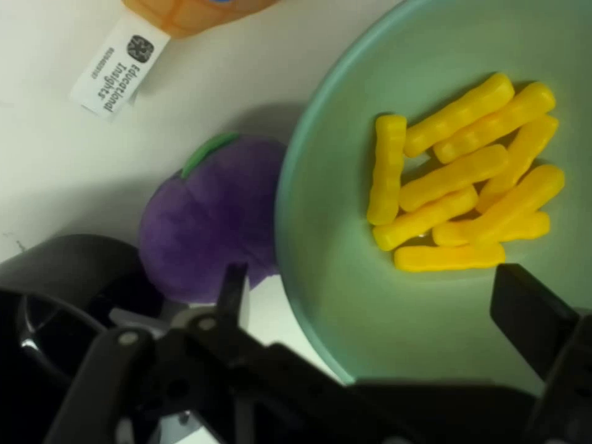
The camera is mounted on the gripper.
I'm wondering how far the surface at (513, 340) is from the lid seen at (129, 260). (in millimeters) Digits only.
no lid visible
